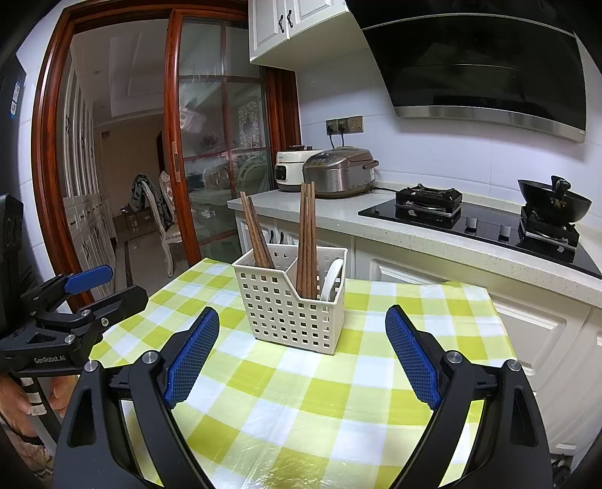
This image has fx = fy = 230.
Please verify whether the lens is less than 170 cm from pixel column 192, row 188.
yep
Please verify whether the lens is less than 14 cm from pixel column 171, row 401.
yep
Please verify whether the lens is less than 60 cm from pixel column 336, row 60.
nope
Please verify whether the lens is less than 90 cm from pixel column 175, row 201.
nope
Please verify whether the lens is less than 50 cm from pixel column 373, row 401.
yep
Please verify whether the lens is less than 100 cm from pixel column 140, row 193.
nope
